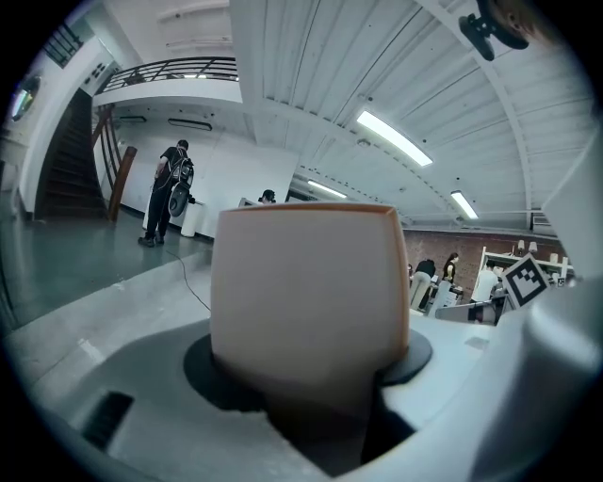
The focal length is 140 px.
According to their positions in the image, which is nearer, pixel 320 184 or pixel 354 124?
pixel 354 124

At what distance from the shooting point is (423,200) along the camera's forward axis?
3135 millimetres

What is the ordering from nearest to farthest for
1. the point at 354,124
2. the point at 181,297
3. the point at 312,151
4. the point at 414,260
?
the point at 181,297 → the point at 354,124 → the point at 312,151 → the point at 414,260

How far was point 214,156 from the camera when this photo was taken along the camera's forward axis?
105.28 inches

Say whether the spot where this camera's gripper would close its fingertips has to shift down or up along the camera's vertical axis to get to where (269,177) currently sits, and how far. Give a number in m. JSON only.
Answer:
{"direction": "up", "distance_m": 1.458}

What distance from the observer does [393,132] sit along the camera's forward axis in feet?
4.17

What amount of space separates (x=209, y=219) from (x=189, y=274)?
1585 millimetres

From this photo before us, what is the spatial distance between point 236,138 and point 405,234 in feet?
21.24

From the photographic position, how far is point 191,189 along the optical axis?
261.2 cm

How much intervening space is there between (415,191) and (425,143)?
1719 millimetres

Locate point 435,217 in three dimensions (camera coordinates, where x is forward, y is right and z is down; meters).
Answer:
(3.701, 4.287, -0.670)

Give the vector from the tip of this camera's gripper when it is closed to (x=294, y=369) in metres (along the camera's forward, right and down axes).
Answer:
(-0.052, -0.014, 0.015)

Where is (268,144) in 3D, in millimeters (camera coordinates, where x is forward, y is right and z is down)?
(2959, -879, -2233)

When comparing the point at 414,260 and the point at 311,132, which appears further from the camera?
the point at 414,260

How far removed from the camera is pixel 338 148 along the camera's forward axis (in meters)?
2.56

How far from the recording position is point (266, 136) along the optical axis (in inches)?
107.08

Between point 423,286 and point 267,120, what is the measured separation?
484.3 centimetres

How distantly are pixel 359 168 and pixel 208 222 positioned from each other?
367.6cm

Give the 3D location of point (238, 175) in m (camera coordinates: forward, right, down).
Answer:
(2.881, -1.517, -1.419)

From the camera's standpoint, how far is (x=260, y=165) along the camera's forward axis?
297.8 cm

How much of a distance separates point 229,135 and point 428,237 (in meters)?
6.80

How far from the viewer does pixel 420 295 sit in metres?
2.63

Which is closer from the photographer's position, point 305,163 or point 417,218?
point 305,163

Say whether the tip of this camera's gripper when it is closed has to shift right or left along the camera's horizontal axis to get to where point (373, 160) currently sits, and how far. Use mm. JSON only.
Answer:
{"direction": "right", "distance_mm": 1382}

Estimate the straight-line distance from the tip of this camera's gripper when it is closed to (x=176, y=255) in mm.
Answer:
2092

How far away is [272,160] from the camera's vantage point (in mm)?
3035

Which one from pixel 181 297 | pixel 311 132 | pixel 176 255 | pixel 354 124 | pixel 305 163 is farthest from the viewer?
pixel 305 163
